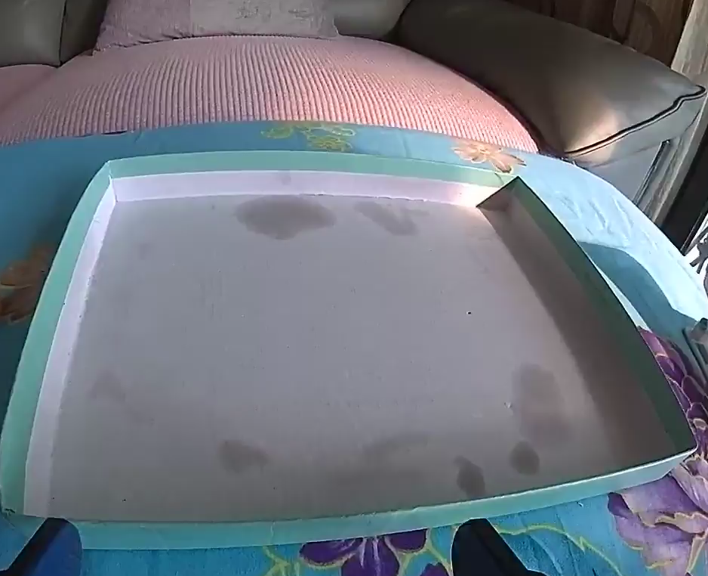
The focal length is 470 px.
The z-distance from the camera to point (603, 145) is 537 mm.
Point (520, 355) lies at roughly 233 mm from the camera.
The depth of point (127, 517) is 133 mm.
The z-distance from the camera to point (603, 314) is 254 mm.
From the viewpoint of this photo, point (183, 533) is 118 mm away.
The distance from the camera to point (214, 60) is 534 mm.
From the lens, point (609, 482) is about 156 mm away.
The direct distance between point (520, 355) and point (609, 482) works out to 88 mm.
